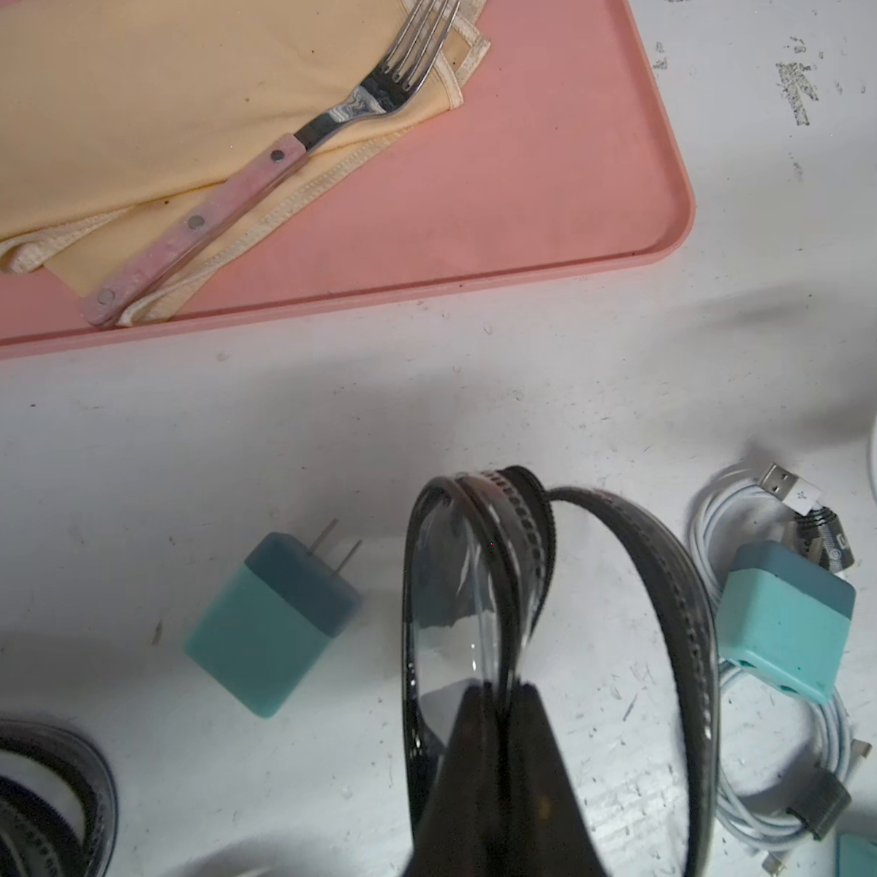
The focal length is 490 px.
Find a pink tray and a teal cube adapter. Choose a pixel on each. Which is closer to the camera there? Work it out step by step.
Pink tray: pixel (541, 184), depth: about 25.8 cm
Teal cube adapter: pixel (785, 604), depth: about 19.0 cm
Compare the depths: 19.0 < 25.8
Answer: teal cube adapter
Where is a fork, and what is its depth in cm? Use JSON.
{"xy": [395, 80], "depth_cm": 24.9}
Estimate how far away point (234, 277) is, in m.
0.22
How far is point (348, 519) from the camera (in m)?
0.21
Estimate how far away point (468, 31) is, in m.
0.26
